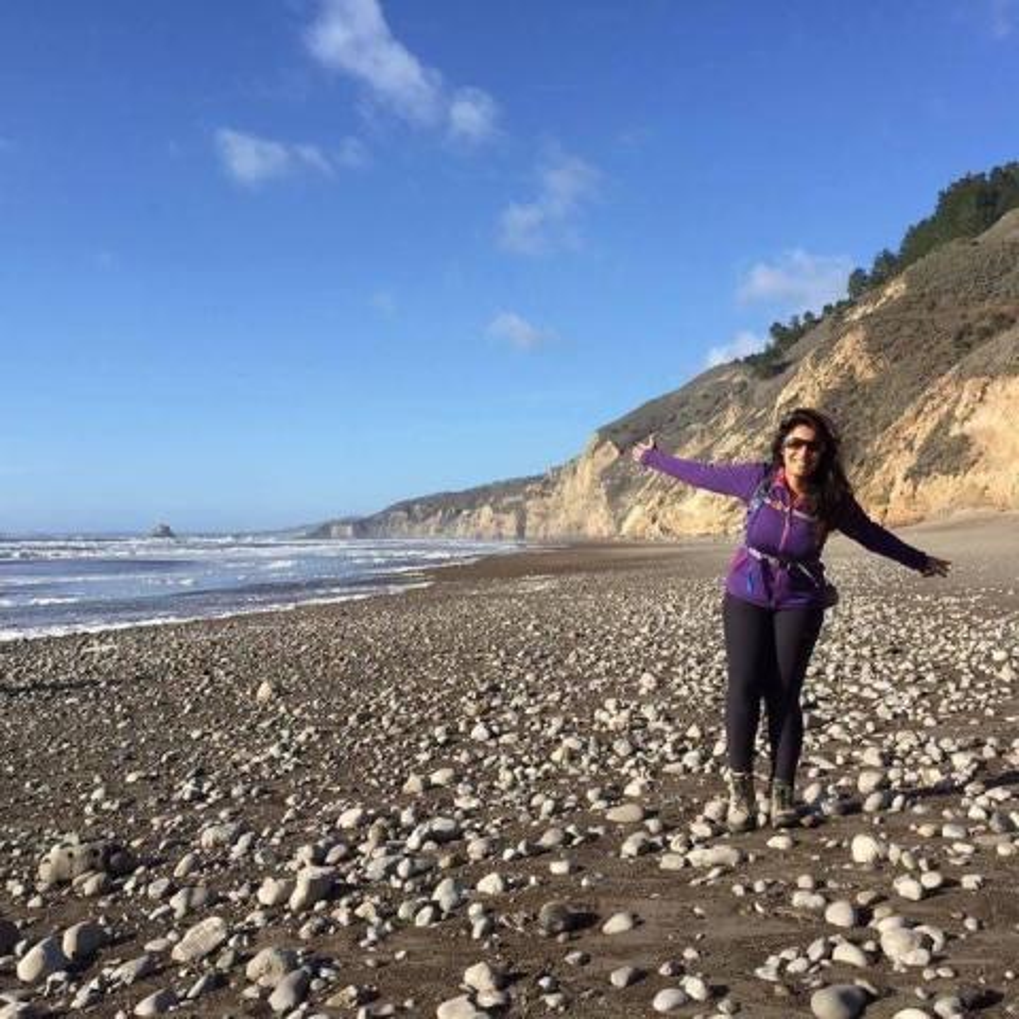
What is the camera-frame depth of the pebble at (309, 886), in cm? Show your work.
Opposite edges: (289, 909), (334, 870)
Physical size across the view ≈ 34.0 cm
Size in pixels = √((334 - 289)² + (909 - 870)²) = 60 px
Focal length ≈ 980 px
Depth = focal length × physical size / size in pixels = 980 × 34.0 / 60 = 555.3 cm
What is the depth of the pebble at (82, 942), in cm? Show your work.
Opposite edges: (61, 940), (107, 940)
Physical size across the view ≈ 24.5 cm
Size in pixels = 107 - 61 = 46 px
Depth = focal length × physical size / size in pixels = 980 × 24.5 / 46 = 522.0 cm
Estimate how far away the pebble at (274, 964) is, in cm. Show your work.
Opposite edges: (246, 965), (296, 965)
Physical size across the view ≈ 24.1 cm
Size in pixels = 296 - 246 = 50 px
Depth = focal length × physical size / size in pixels = 980 × 24.1 / 50 = 472.4 cm
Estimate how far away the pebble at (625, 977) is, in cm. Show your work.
Opposite edges: (610, 984), (639, 970)
Physical size across the view ≈ 14.0 cm
Size in pixels = √((639 - 610)² + (984 - 970)²) = 32 px
Depth = focal length × physical size / size in pixels = 980 × 14.0 / 32 = 428.8 cm
